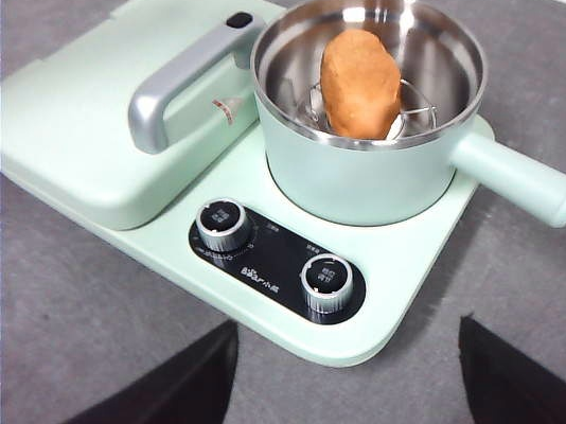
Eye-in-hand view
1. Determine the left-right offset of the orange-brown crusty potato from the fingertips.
Right: 0.8 centimeters.
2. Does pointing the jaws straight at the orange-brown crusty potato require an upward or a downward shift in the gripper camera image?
Up.
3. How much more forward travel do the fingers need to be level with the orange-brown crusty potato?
Approximately 21.5 centimeters.
